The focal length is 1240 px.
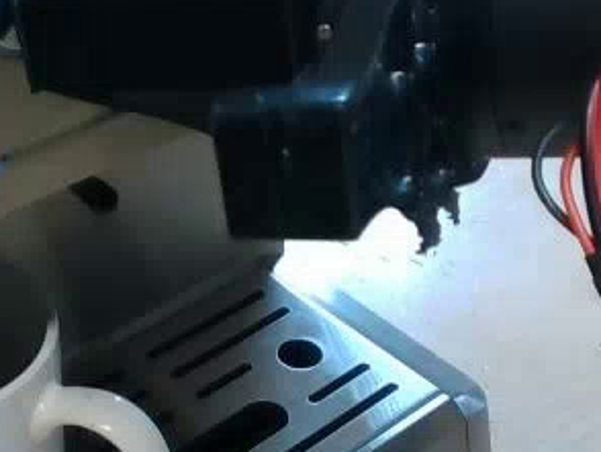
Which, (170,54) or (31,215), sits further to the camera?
(31,215)

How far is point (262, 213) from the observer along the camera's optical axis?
0.562 ft

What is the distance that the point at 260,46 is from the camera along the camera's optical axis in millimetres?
228

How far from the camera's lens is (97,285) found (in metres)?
0.487

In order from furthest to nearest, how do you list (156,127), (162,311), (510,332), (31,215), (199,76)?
(510,332) → (162,311) → (31,215) → (156,127) → (199,76)

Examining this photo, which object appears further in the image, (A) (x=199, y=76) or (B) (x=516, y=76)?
(A) (x=199, y=76)

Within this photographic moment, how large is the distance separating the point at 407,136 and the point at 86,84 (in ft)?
0.293

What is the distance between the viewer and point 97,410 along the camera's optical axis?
358 mm

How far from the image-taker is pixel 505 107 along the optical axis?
8.35 inches

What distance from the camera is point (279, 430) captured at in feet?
1.553

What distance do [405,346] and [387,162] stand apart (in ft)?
1.152

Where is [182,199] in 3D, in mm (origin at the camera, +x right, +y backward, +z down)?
(-47, -502, -11)

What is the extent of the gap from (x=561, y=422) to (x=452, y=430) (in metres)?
0.104

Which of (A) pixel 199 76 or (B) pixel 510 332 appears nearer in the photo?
(A) pixel 199 76

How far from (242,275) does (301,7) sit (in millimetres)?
334

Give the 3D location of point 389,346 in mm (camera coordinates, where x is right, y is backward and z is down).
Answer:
(38, -522, 51)

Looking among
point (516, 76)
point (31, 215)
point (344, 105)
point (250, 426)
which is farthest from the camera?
point (250, 426)

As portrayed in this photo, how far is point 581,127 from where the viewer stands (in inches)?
7.68

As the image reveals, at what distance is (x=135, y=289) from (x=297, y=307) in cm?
7.3

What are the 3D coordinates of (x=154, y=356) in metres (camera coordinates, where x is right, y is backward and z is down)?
(-0.060, -0.502, 0.053)

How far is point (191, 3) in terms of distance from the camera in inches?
9.14

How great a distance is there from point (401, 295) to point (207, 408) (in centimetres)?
18.8

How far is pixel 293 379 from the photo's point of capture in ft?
1.629
